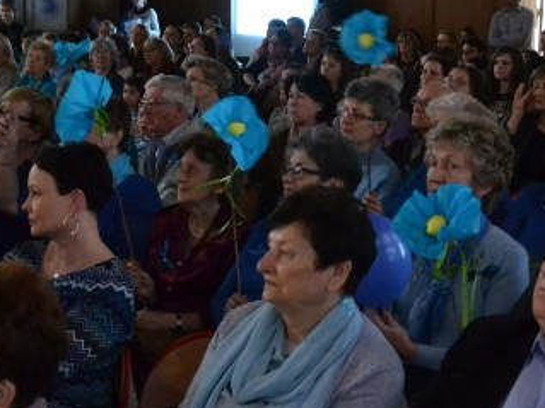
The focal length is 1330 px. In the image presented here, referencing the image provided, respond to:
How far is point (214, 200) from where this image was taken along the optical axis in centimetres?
393

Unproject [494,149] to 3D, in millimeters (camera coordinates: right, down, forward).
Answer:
(642, -158, 3843)

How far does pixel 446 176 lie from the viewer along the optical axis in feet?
12.5

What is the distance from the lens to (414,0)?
13.4 metres

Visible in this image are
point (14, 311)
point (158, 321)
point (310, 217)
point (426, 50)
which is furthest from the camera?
point (426, 50)

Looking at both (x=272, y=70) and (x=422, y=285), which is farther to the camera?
(x=272, y=70)

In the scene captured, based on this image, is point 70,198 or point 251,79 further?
point 251,79

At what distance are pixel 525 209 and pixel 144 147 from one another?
2139 mm

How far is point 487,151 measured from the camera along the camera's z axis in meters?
3.82

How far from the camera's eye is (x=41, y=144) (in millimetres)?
4759

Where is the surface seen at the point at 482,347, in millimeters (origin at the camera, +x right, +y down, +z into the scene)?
(359, 245, 2253)

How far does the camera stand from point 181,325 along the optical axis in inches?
146

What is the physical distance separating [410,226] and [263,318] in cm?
52

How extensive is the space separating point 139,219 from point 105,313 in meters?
1.30

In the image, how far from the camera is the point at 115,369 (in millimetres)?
2865

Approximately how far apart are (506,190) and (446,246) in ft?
4.17

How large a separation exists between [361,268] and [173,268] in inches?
54.5

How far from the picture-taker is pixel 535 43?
1256 centimetres

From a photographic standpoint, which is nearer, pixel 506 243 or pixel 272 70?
pixel 506 243

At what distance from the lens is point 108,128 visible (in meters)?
4.64

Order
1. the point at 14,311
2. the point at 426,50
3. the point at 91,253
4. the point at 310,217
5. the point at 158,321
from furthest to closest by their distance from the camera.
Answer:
the point at 426,50 > the point at 158,321 > the point at 91,253 > the point at 310,217 > the point at 14,311

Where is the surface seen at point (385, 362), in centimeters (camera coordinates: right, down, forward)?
(21, 29, 241)

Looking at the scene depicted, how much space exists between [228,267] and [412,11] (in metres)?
10.0
